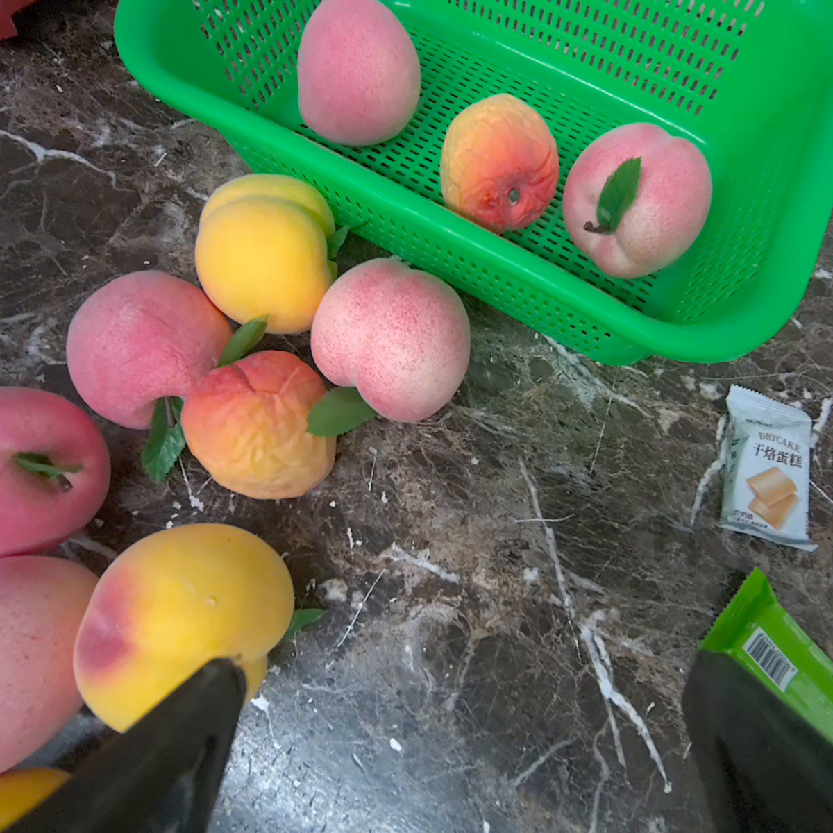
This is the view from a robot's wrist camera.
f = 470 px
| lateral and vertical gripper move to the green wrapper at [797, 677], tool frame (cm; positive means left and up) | (-16.8, -13.3) |
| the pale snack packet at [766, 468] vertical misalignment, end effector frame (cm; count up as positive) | -6.1 |
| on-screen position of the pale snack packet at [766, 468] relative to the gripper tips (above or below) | above |
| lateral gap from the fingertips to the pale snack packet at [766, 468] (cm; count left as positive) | -17.2 |
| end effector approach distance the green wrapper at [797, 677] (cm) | 9.6 |
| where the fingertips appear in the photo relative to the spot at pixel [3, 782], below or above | above |
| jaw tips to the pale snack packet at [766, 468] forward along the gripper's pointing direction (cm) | 16.9 |
